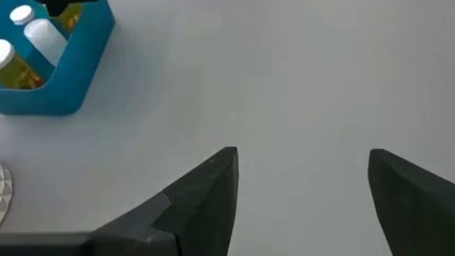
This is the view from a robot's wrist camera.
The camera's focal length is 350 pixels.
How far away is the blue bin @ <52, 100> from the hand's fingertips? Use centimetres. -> ~37.4 centimetres
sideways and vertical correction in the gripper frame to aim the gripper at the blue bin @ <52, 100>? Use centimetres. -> left 25.6 centimetres; down 7.3 centimetres
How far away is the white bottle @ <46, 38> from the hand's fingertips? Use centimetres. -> ~42.8 centimetres
